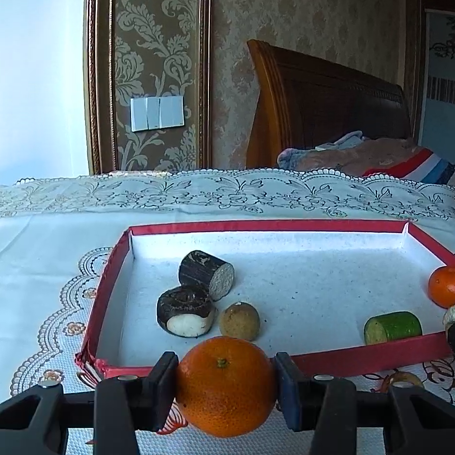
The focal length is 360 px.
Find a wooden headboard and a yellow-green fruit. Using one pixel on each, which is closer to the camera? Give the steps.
Wooden headboard: at (314, 101), depth ≈ 132.5 cm
Yellow-green fruit: at (238, 321), depth ≈ 23.8 cm
Compare the depths: 23.8 < 132.5
Closer: yellow-green fruit
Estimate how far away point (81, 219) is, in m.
0.447
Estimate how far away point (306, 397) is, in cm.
10.3
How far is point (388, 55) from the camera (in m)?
2.015
